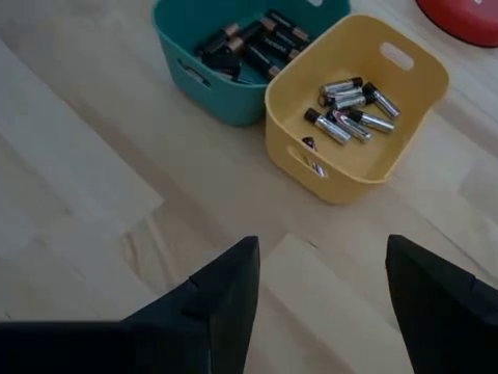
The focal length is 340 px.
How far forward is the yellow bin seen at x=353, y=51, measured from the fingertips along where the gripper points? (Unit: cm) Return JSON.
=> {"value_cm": 23}
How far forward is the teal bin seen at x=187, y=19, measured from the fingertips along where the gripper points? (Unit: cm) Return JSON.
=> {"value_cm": 21}
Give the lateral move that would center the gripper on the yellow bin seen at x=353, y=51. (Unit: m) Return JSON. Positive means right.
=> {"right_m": 0.05}
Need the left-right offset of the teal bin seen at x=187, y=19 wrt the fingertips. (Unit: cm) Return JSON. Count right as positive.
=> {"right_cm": -9}
